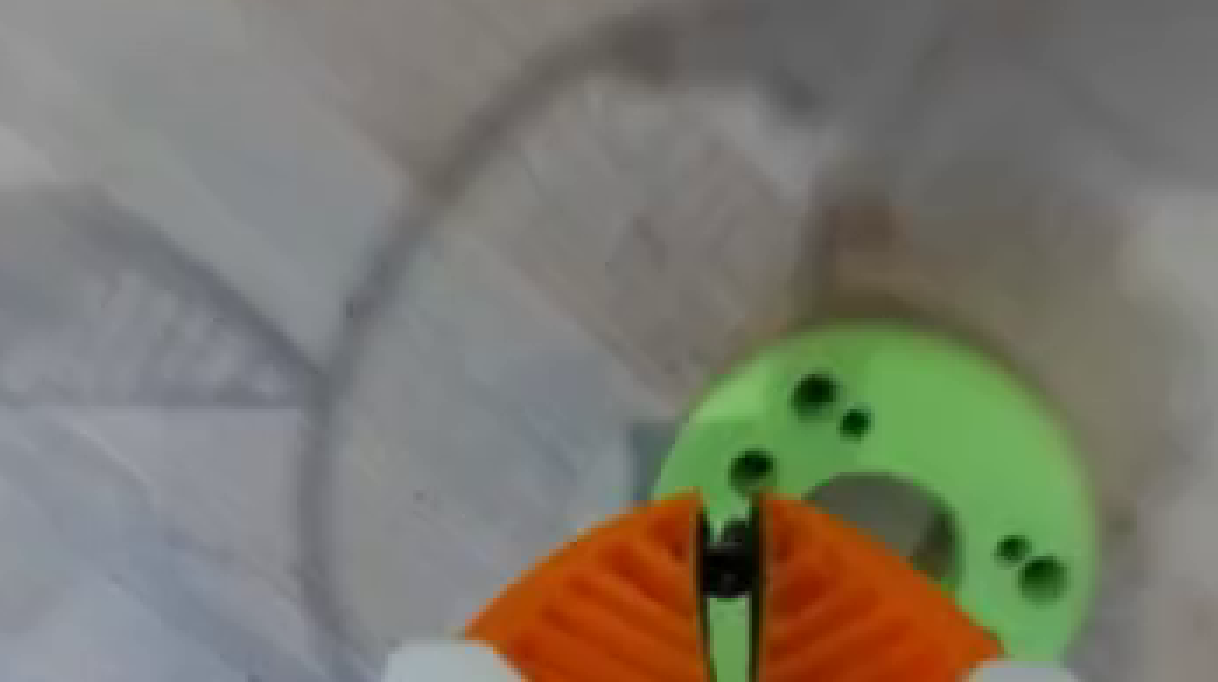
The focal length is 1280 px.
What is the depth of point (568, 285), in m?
0.26
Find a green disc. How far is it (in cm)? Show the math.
Position in the image: (866, 400)
Endpoints: (721, 379), (1097, 550)
Size in the image = √((1097 - 721)² + (550 - 379)²) = 413 px
Actual size ≈ 8.0 cm
Distance = focal length × actual size / size in the image = 1280 × 8.0 / 413 = 24.8 cm
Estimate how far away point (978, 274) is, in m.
0.25
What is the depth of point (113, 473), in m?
0.28
